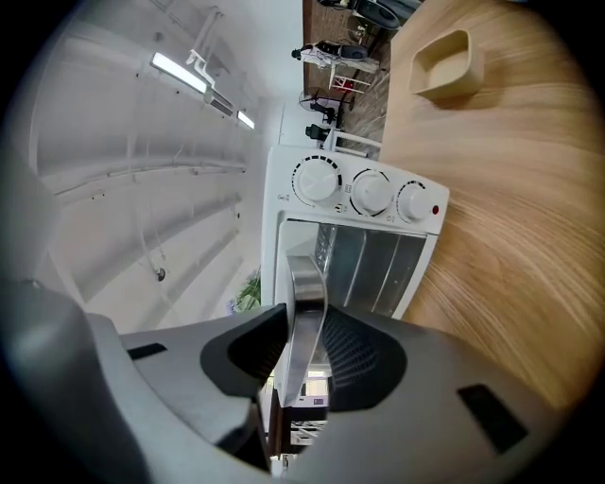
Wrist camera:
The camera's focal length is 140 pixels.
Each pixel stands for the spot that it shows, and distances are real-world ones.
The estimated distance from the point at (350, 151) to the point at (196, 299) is 5.46 m.
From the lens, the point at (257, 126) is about 4.62 m away.
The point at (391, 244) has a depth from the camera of 0.18 m.
